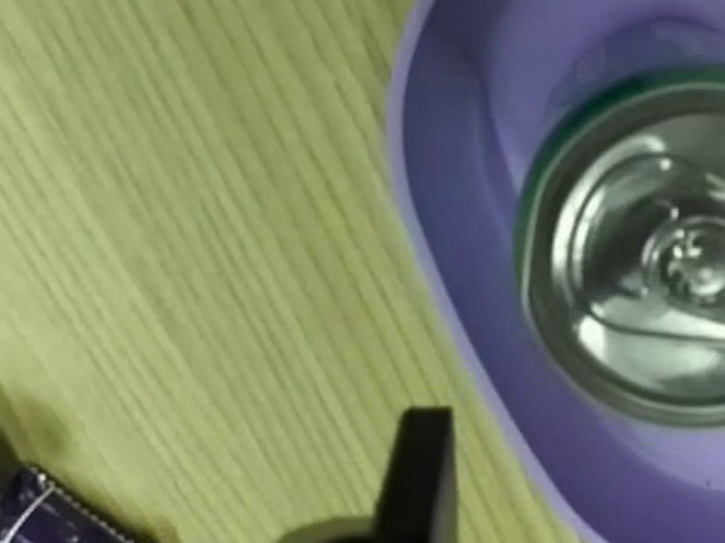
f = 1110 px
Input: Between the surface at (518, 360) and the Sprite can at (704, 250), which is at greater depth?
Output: Comparing the surface at (518, 360) with the Sprite can at (704, 250), the object at greater depth is the surface at (518, 360).
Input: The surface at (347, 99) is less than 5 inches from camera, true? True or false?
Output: False
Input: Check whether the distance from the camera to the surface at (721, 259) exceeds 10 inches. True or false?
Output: False
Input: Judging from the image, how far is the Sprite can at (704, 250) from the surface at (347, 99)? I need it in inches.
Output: distance from the Sprite can at (704, 250) to the surface at (347, 99) is roughly 5.0 inches
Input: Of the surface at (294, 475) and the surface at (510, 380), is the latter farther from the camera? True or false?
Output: False
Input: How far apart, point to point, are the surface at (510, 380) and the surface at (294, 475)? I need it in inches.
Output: The vector from the surface at (510, 380) to the surface at (294, 475) has a length of 2.9 inches.
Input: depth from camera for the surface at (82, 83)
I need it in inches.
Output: Measured from the camera, the surface at (82, 83) is 11.1 inches away.
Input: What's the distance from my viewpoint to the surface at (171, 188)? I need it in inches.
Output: The camera sees the surface at (171, 188) at a depth of 11.3 inches.
